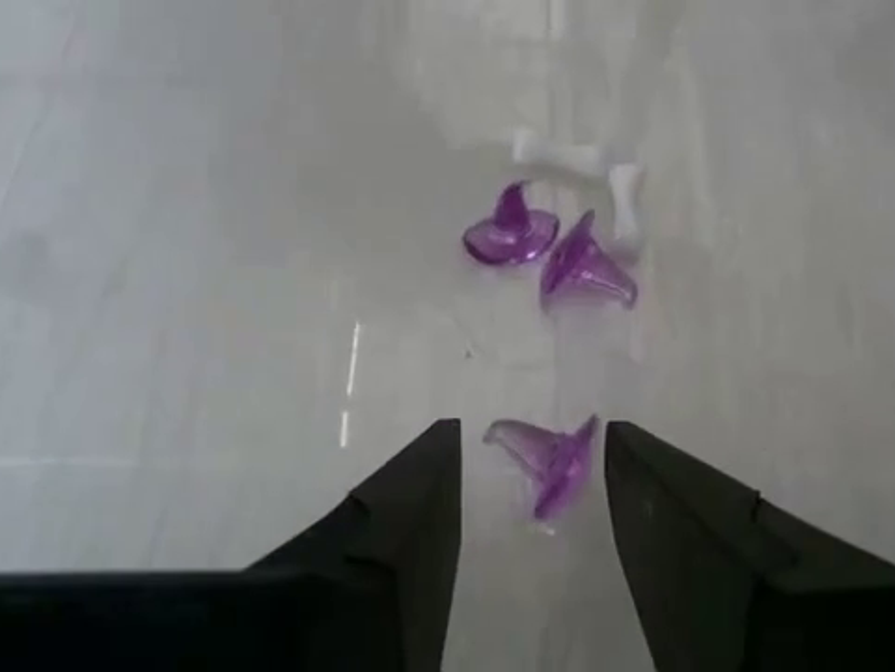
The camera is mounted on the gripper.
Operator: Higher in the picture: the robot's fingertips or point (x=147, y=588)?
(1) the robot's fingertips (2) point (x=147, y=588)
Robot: (1)
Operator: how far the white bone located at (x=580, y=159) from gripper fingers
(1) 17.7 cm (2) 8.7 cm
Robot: (2)
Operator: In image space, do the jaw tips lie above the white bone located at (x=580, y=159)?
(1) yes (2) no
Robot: (2)
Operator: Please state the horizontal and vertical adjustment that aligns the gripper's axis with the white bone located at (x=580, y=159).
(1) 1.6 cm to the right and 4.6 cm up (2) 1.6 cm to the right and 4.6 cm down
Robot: (1)
